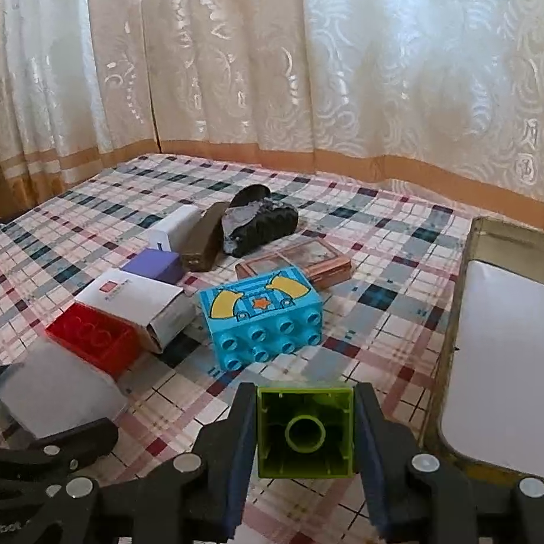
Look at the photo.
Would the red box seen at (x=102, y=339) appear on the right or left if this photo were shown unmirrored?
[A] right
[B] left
[B] left
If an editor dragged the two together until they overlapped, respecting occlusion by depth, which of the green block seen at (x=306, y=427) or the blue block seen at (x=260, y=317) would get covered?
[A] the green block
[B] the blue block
[B] the blue block
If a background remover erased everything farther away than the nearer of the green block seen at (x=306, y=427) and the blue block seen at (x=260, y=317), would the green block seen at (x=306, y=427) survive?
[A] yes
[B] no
[A] yes
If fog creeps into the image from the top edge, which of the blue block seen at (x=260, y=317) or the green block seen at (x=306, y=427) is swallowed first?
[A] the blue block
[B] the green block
[A] the blue block
